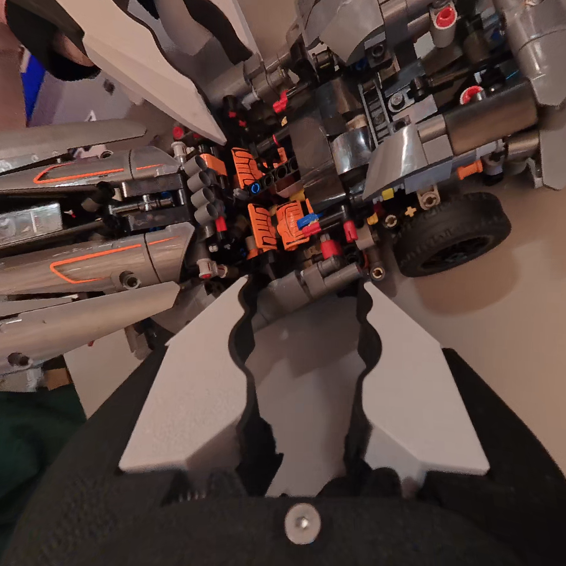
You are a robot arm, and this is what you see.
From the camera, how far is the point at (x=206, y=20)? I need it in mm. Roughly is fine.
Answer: 172 millimeters.
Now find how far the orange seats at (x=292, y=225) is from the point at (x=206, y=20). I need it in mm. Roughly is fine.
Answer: 116 millimeters.
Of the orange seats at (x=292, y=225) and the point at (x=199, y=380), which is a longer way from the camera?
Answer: The orange seats at (x=292, y=225).
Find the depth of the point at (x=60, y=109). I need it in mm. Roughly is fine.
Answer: 370 millimeters.
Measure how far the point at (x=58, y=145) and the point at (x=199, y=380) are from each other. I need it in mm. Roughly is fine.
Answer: 152 millimeters.
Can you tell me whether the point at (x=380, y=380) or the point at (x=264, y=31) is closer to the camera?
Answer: The point at (x=380, y=380).
